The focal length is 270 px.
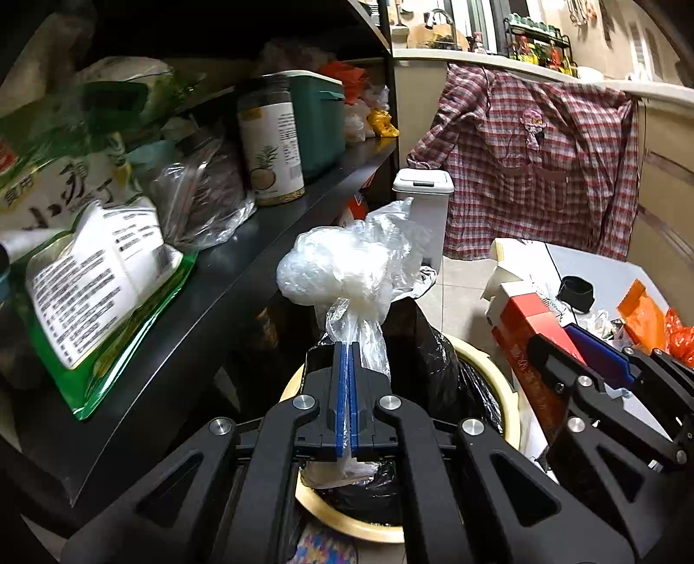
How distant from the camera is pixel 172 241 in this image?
182 millimetres

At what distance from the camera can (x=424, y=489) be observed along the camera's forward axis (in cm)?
4.4

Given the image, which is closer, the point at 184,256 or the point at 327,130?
the point at 184,256

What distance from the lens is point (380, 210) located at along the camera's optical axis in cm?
17.4

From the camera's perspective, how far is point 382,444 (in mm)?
65

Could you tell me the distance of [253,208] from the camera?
0.894 feet

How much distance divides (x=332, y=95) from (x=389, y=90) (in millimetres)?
634

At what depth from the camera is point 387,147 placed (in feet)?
2.295

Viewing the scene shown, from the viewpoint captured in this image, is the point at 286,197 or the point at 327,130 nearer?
the point at 286,197

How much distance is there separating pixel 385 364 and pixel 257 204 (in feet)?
0.786

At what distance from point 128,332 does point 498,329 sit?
0.230 meters

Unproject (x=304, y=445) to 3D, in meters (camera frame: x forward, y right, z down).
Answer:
(0.065, -0.012, 0.046)

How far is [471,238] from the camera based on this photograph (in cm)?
99.4

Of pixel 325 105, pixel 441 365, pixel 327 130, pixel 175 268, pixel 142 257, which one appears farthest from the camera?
pixel 327 130

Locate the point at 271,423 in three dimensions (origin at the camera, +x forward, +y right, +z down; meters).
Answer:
(0.067, -0.022, 0.040)

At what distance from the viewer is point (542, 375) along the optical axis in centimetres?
9.6

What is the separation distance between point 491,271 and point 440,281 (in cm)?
23.4
